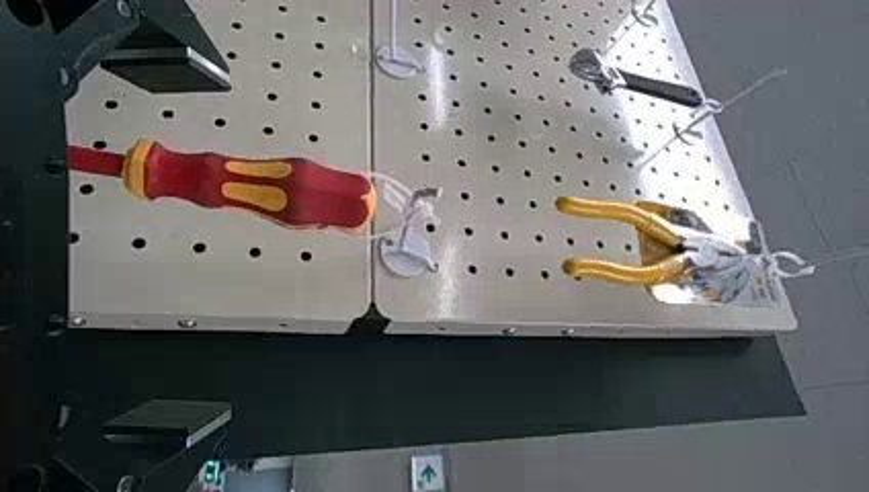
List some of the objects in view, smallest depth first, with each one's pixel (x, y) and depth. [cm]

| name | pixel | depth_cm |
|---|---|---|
| yellow handled pliers | [691, 253] | 30.1 |
| metal pegboard | [300, 70] | 32.3 |
| white adhesive hook | [392, 58] | 35.5 |
| black handled wrench | [587, 64] | 37.2 |
| metal pegboard | [497, 117] | 37.7 |

